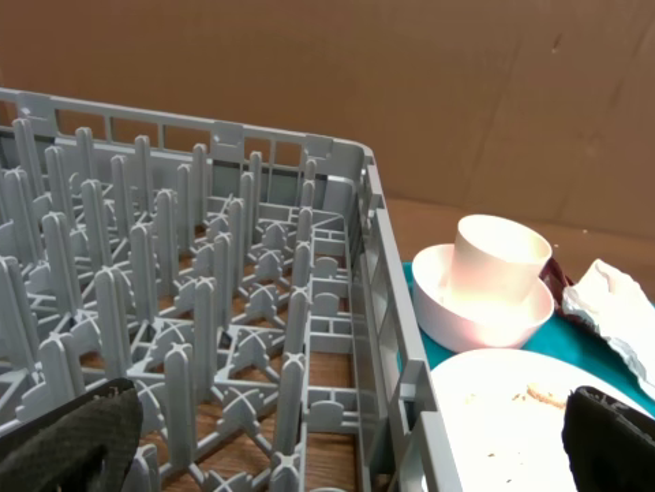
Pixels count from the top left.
Operator: To get closer to the white cup, which way should the gripper slide sideways in the camera's view, right or left?
Robot: right
Operator: Measuring the gap starting at the gripper and ending at the white cup, which direction would the ruler point, from the camera's view, left or right?
Robot: right
Operator: The plate near [504, 425] would fall on which page of a book spread, left or right, if the image is printed as-is?
Robot: right
